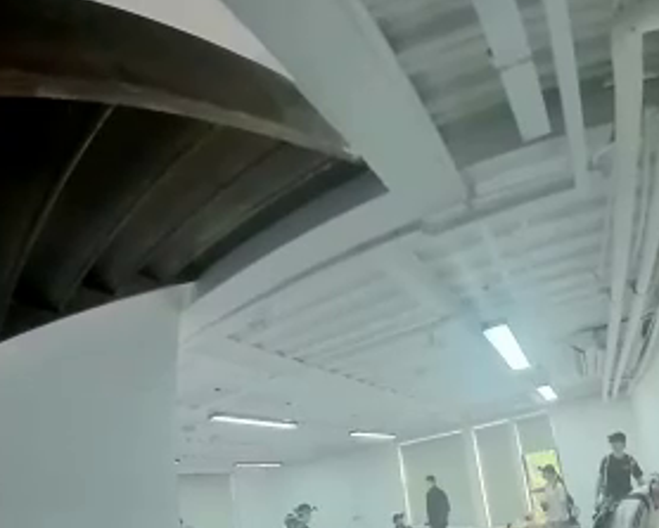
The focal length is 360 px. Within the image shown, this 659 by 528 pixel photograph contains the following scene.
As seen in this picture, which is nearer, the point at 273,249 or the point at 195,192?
the point at 195,192

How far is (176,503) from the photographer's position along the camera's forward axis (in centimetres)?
160.0

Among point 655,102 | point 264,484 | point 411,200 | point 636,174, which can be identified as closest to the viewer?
point 655,102

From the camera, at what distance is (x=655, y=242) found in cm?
128.5

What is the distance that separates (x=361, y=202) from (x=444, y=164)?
363 millimetres

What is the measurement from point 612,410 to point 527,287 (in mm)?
2767

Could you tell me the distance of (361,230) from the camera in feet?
5.440

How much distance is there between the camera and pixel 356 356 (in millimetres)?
3395

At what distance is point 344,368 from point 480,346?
1430 mm

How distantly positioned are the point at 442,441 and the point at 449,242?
3.539 m

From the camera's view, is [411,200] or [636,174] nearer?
[636,174]

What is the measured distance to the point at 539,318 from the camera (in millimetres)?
2743

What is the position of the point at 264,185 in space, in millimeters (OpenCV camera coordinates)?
(-244, -290, 1490)

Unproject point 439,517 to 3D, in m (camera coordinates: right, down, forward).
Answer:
(1.226, 3.314, 3.827)

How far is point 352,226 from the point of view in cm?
164.0

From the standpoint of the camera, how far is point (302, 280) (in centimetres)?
196.4

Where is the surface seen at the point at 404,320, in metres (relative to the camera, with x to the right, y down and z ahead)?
(0.570, 0.434, 2.852)

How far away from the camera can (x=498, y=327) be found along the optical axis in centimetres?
213.6

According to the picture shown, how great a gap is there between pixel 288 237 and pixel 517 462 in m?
4.102

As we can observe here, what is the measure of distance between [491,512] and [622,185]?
172.81 inches

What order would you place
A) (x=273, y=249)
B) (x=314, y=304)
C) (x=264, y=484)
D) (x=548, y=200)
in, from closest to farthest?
(x=548, y=200), (x=273, y=249), (x=314, y=304), (x=264, y=484)

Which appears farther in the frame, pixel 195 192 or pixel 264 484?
pixel 264 484

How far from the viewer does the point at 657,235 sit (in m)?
1.243
